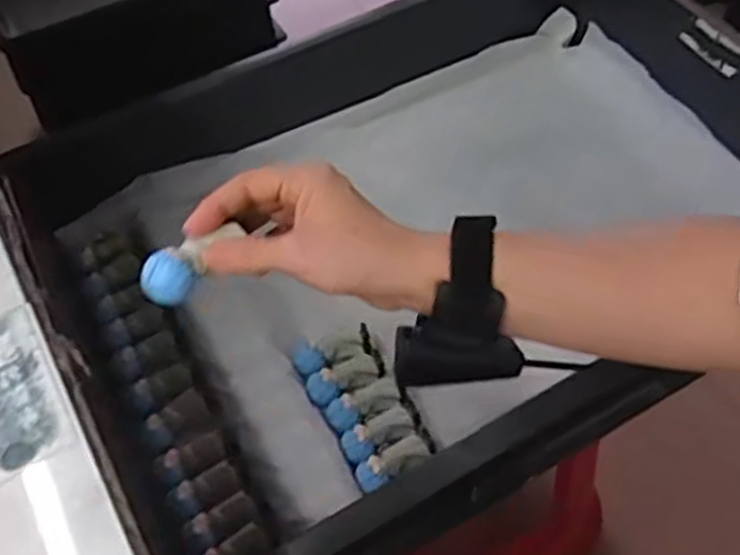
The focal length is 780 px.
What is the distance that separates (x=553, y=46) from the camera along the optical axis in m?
0.807

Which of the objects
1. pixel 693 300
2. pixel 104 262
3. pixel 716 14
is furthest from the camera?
pixel 716 14

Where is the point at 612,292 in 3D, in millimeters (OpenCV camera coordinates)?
(124, 7, 388)

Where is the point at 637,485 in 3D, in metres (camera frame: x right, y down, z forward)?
(0.322, 0.247, 0.921)

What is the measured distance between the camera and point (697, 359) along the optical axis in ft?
1.270

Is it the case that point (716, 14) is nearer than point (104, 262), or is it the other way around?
point (104, 262)

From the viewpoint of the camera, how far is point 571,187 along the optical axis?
2.415ft

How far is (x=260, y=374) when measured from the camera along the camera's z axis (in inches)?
23.59

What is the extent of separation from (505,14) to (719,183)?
0.291 metres

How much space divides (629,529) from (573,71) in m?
0.542

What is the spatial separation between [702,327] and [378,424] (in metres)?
0.272

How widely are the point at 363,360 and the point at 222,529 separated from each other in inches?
6.21

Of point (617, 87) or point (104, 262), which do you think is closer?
point (104, 262)

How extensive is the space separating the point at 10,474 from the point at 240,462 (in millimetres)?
258

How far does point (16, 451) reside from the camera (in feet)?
1.080

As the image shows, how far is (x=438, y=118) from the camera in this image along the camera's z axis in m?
0.741

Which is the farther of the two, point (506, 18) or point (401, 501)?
point (506, 18)

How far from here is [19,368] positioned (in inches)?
13.84

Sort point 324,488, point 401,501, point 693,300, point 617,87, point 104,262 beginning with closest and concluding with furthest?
1. point 693,300
2. point 401,501
3. point 324,488
4. point 104,262
5. point 617,87

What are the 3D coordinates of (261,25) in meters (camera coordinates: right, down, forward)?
(-0.185, -0.441, 1.351)

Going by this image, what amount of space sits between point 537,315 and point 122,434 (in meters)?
0.352

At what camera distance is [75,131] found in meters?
0.676

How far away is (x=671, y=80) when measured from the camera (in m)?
0.692
